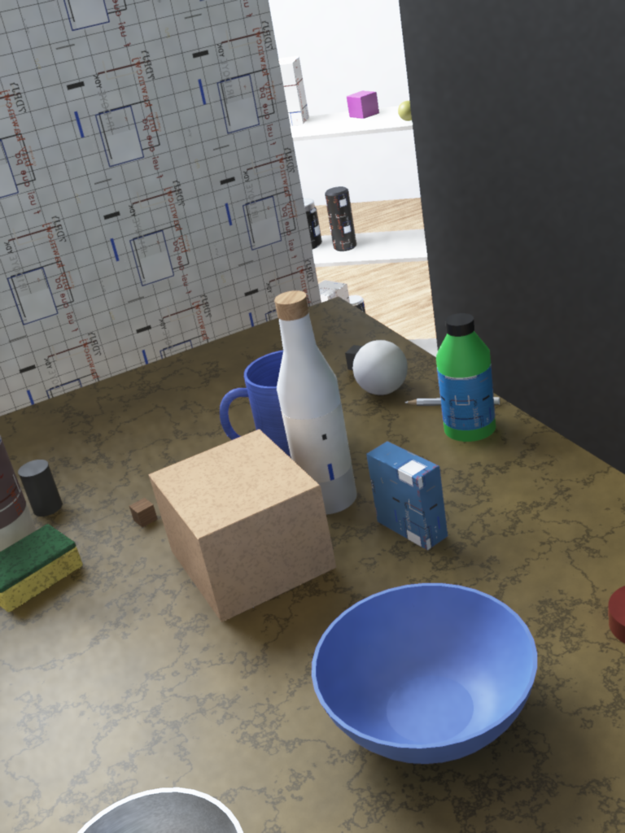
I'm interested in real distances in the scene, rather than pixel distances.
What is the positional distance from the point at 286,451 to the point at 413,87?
0.637 metres

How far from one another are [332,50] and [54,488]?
3.258 m

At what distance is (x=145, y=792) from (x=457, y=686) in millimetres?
251

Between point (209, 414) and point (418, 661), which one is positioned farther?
point (209, 414)

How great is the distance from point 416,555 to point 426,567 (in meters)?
0.021

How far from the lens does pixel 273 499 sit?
85.5 cm

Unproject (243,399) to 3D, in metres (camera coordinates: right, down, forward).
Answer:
(-0.088, -0.021, 1.233)

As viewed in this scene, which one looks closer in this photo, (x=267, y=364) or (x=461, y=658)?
(x=461, y=658)

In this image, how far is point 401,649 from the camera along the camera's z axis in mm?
783

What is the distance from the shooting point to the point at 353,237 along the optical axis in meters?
2.121

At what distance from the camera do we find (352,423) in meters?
1.137

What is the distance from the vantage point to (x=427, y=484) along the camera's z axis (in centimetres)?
88.0

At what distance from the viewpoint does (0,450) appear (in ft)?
3.206

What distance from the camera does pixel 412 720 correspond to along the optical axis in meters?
0.733

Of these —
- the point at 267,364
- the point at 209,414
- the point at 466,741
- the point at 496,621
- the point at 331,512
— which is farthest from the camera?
the point at 209,414

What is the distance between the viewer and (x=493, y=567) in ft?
2.869

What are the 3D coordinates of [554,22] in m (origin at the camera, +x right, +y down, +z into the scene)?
(0.270, -0.439, 1.069)
